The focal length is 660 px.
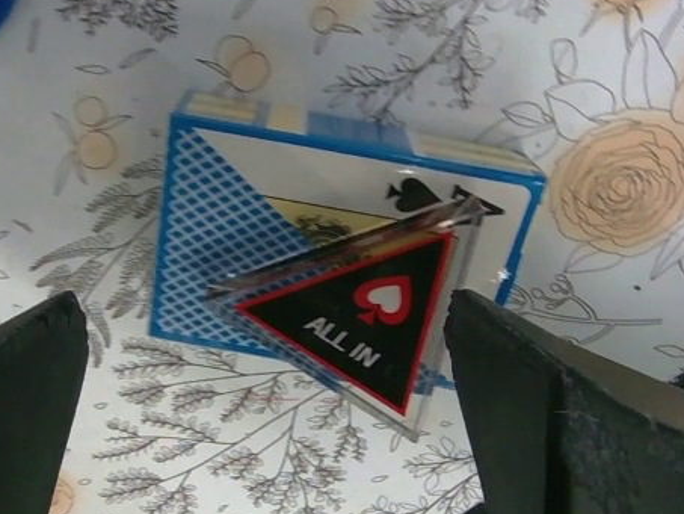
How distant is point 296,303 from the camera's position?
163 millimetres

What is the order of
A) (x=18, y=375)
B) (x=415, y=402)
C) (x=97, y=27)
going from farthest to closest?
(x=415, y=402) → (x=97, y=27) → (x=18, y=375)

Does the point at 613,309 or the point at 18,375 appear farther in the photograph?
the point at 613,309

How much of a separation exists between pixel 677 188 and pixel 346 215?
0.09 m

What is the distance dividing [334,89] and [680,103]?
0.284ft

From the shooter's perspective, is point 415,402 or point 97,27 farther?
point 415,402

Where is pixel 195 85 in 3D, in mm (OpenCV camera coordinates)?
(-38, -44, 164)

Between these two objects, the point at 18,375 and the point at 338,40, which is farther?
the point at 338,40

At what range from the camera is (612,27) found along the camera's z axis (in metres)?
0.16

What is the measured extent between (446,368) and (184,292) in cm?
7.3

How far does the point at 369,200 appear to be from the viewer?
158 millimetres

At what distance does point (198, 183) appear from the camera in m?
0.15

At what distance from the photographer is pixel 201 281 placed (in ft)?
0.55

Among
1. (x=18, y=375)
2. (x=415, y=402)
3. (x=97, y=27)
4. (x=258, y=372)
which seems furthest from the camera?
(x=258, y=372)

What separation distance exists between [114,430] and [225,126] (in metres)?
0.12

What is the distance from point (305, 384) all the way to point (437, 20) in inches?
4.59

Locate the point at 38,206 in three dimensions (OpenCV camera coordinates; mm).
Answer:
(-87, -14, 178)

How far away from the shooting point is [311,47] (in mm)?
160

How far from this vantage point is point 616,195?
0.18m

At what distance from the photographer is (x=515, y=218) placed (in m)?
0.16

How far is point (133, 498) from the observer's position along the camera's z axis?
0.23 meters

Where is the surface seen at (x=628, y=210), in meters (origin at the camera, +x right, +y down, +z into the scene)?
(0.077, -0.013, 0.185)

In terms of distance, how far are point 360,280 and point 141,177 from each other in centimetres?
6.7
